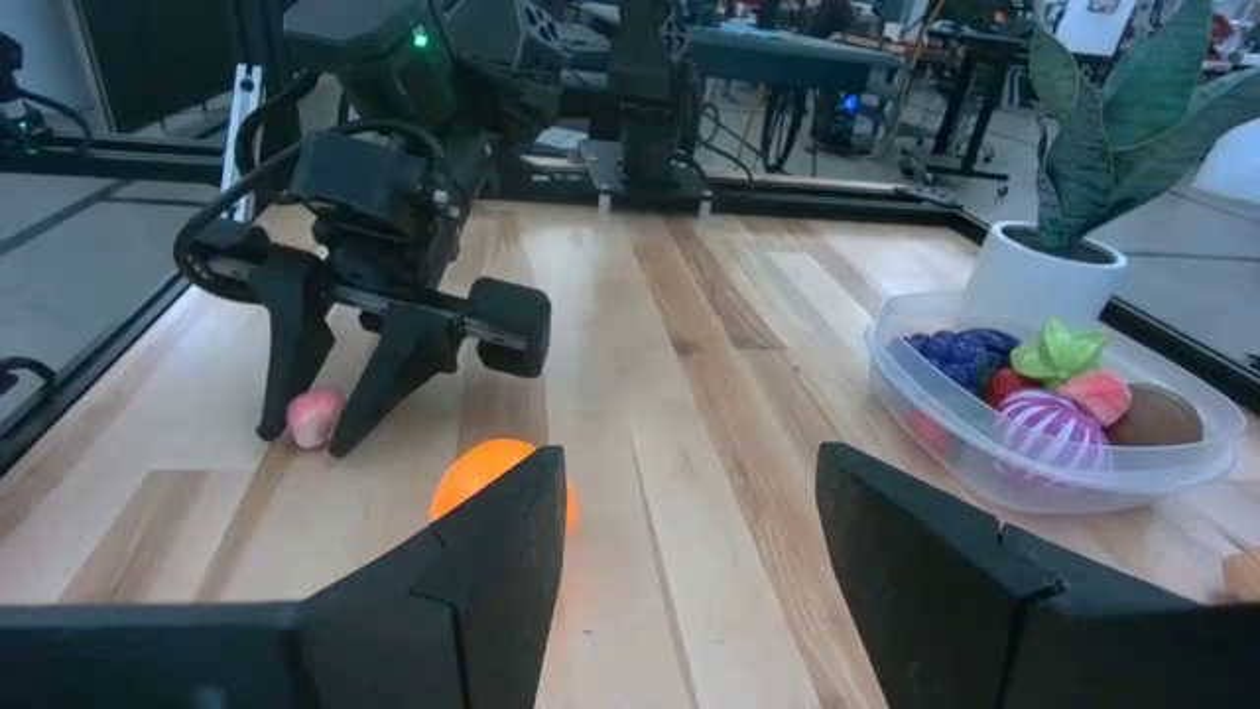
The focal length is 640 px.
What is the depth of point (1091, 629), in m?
0.050
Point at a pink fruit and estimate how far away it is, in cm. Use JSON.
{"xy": [1095, 390], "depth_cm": 31.7}
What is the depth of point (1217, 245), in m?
3.844
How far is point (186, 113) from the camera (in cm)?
340.3
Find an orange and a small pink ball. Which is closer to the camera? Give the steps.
Orange: pixel (493, 451), depth ≈ 24.1 cm
Small pink ball: pixel (317, 406), depth ≈ 29.1 cm
Comparison: 24.1 < 29.1
Closer to the camera: orange
